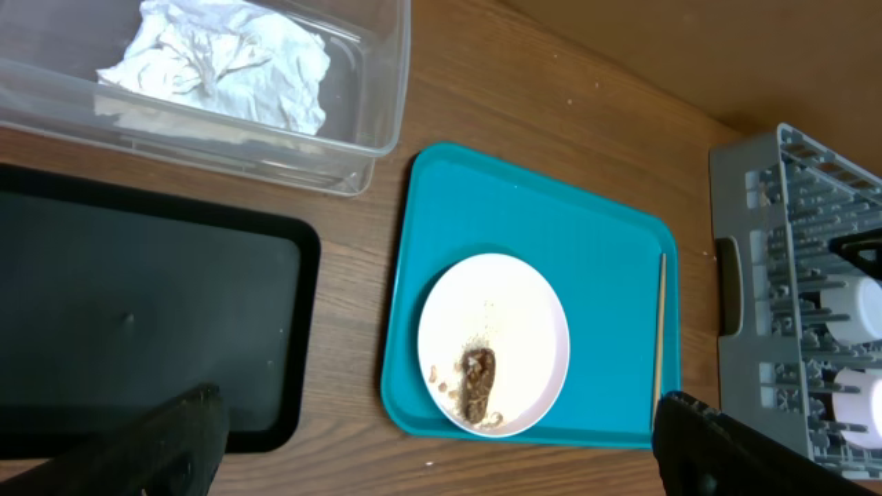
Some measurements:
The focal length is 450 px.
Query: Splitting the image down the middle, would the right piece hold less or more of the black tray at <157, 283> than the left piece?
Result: less
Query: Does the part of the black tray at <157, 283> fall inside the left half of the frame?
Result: yes
